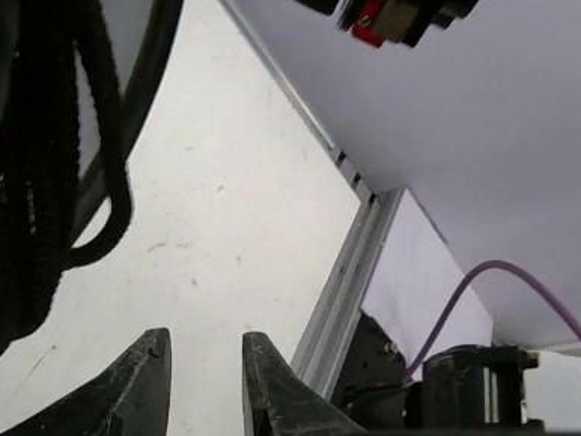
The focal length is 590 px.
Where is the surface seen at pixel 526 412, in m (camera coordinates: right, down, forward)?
(0.145, 0.121, 0.371)

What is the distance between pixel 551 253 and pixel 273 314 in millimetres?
378

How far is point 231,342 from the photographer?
0.41 metres

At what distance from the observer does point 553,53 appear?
0.55 m

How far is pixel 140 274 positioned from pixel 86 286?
41 mm

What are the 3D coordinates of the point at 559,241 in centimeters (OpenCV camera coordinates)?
(28.8, 2.7, 66.8)

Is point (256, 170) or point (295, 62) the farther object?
point (295, 62)

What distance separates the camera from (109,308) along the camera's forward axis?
34.0cm

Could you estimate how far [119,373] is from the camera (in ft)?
0.35

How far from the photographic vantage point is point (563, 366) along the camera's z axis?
376mm

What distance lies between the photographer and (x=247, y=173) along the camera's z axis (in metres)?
0.48

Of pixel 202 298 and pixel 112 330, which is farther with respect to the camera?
pixel 202 298

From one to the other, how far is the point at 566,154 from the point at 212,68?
35.1 cm

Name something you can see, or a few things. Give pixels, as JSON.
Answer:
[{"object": "black cable", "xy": [50, 122]}]

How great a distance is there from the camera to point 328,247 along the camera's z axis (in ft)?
1.76

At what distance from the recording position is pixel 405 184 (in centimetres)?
67.6

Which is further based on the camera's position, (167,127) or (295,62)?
(295,62)

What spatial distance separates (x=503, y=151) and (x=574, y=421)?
0.32 meters
